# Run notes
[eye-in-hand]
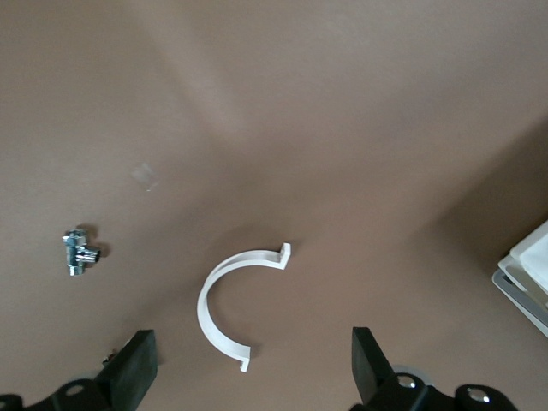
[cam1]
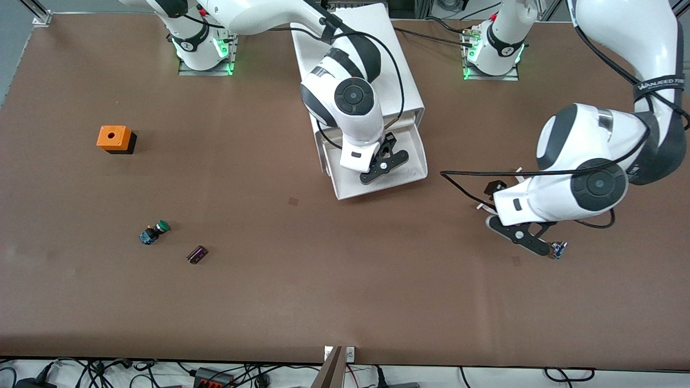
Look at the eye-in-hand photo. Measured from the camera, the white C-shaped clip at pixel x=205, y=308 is 450 mm away.
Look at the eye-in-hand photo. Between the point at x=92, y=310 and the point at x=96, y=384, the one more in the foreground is the point at x=96, y=384.
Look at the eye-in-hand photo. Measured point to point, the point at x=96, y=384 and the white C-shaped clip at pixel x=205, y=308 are 348 mm apart.
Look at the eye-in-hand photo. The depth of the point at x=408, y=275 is 439 mm.
